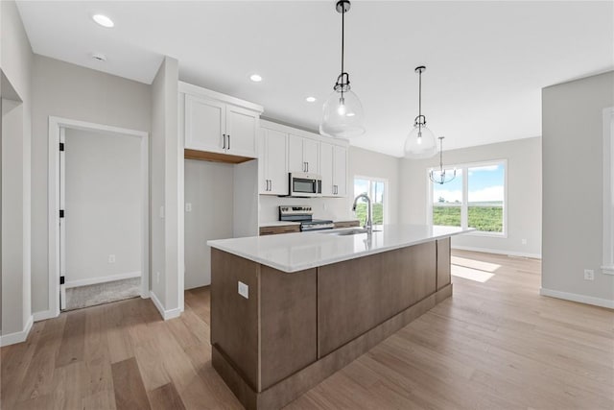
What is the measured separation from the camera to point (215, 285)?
1959mm

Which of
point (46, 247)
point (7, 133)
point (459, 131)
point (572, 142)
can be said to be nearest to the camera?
point (7, 133)

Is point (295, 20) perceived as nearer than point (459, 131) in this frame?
Yes

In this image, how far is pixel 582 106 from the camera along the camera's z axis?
3.14m

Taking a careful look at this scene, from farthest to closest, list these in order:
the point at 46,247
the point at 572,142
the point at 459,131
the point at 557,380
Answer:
1. the point at 459,131
2. the point at 572,142
3. the point at 46,247
4. the point at 557,380

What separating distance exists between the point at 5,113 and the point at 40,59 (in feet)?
2.77

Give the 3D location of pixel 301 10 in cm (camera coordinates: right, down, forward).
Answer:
(-4, -150, 205)

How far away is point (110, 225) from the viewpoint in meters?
4.15

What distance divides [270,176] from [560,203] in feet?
12.3

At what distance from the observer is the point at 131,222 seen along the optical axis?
4.33 meters

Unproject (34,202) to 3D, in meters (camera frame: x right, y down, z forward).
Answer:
(-2.68, -0.03, 2.62)

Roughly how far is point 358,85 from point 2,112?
3.46m

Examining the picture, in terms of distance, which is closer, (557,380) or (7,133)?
(557,380)

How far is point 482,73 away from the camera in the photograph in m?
3.04

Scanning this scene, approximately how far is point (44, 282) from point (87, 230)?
147cm

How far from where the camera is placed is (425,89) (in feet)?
11.4

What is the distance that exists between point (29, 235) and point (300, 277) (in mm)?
2657

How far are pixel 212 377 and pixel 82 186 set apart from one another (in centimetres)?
364

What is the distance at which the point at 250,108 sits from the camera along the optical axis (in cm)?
347

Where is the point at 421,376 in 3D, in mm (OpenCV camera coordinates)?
(786, 1177, 1828)

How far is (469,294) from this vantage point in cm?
347

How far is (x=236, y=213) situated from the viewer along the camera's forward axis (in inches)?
161

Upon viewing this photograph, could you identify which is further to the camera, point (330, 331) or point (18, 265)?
point (18, 265)
